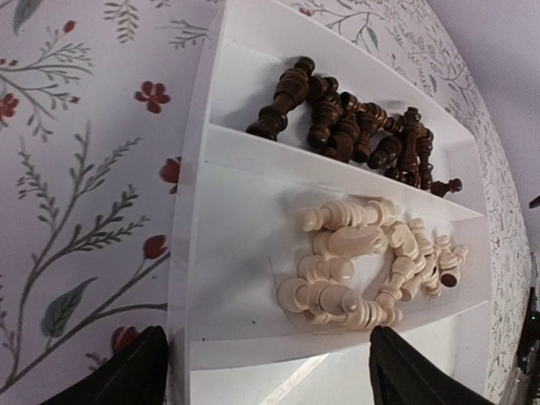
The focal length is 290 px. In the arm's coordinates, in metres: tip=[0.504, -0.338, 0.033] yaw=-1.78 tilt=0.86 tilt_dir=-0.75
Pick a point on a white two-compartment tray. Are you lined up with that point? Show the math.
White two-compartment tray: pixel (251, 181)
Going straight down, the gripper lands at: (235, 330)
Gap right in the image ~ 0.007 m
Gap up in the image ~ 0.069 m
Image right, in the arm's axes = (cos(yaw), sin(yaw)) = (cos(-1.78), sin(-1.78)) = (-0.208, -0.978)
Image up, in the arm's axes = (-sin(yaw), cos(yaw)) = (0.978, -0.208)
Move = gap right * image right + gap up * image up = 0.007 * (-0.208, -0.978) + 0.069 * (0.978, -0.208) = (0.066, -0.021) m
Goal = tip + move = (0.504, -0.338) + (0.066, -0.021) = (0.570, -0.359) m
Length of the move = sqrt(0.066**2 + (-0.021)**2) = 0.069 m
Lined up (within 0.02 m)? 0.069 >= 0.02, so no
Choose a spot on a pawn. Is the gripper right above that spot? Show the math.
Pawn: pixel (443, 187)
Going straight down, the gripper lands at: (235, 330)
Gap right in the image ~ 0.175 m
Gap up in the image ~ 0.088 m
Image right, in the arm's axes = (cos(yaw), sin(yaw)) = (cos(-1.78), sin(-1.78)) = (-0.208, -0.978)
Image up, in the arm's axes = (-sin(yaw), cos(yaw)) = (0.978, -0.208)
Move = gap right * image right + gap up * image up = 0.175 * (-0.208, -0.978) + 0.088 * (0.978, -0.208) = (0.050, -0.189) m
Goal = tip + move = (0.504, -0.338) + (0.050, -0.189) = (0.554, -0.527) m
Length of the move = sqrt(0.050**2 + (-0.189)**2) = 0.196 m
Lined up (within 0.02 m)? 0.196 >= 0.02, so no
